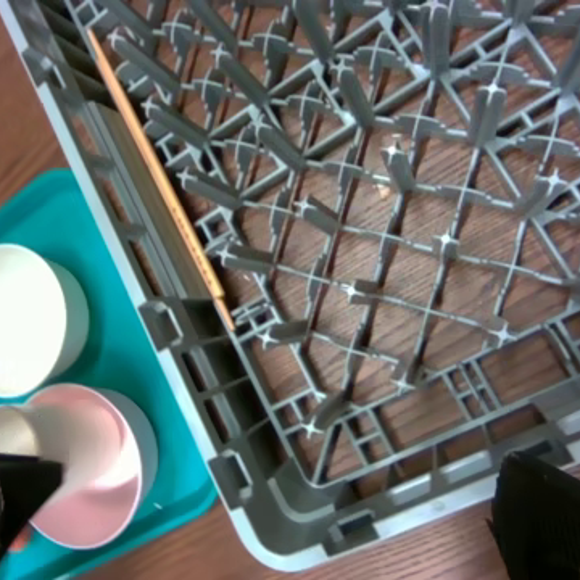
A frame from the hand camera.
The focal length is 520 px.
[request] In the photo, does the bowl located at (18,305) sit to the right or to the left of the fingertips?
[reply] Left
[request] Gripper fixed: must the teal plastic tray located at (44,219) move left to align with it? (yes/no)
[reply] No
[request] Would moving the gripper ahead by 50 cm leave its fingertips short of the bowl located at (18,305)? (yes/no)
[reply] No
